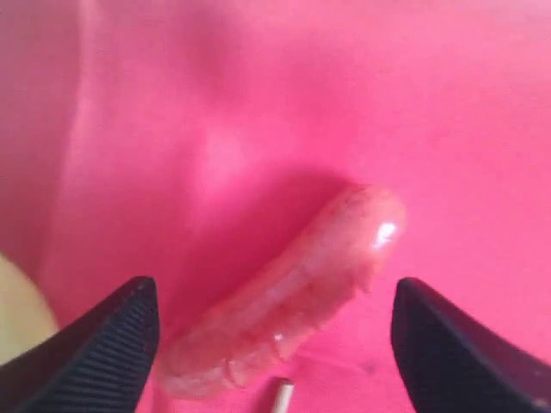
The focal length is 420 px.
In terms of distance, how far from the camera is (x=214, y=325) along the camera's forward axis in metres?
0.134

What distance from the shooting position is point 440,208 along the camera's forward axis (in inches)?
5.71

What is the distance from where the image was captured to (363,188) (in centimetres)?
13.6

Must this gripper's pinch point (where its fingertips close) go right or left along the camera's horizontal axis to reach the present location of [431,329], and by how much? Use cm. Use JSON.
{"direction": "right", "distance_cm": 3.3}

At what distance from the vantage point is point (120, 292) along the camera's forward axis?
10.4cm

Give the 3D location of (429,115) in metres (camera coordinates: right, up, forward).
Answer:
(0.052, 0.025, 0.143)

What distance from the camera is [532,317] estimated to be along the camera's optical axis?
146mm

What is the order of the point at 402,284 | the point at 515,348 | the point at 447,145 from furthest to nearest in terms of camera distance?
the point at 447,145, the point at 402,284, the point at 515,348

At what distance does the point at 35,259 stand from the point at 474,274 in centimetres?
15.7

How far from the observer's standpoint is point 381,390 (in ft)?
0.499

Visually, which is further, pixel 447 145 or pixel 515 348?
pixel 447 145

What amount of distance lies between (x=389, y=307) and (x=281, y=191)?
5.6cm

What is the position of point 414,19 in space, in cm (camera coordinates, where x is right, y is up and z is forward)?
(4.6, 5.6, 14.0)

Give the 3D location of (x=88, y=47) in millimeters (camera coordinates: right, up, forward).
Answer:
(-65, 49, 150)

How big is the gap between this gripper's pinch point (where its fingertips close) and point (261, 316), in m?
0.013

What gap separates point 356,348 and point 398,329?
0.041 meters

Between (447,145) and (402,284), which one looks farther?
(447,145)

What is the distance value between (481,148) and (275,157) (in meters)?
0.069

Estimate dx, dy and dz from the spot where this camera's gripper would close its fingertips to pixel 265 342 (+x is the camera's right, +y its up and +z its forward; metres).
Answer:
(-0.004, -0.013, 0.010)

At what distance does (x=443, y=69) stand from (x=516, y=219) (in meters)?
0.056

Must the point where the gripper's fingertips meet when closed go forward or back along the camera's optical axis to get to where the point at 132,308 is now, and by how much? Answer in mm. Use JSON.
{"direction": "back", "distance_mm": 22}

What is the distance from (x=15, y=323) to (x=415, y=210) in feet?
0.431

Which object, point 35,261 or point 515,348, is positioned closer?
point 515,348

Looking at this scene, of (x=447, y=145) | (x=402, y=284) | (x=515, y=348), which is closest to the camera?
(x=515, y=348)

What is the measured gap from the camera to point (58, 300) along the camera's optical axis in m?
0.158

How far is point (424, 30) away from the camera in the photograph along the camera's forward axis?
14.0cm

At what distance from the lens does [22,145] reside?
0.155 metres
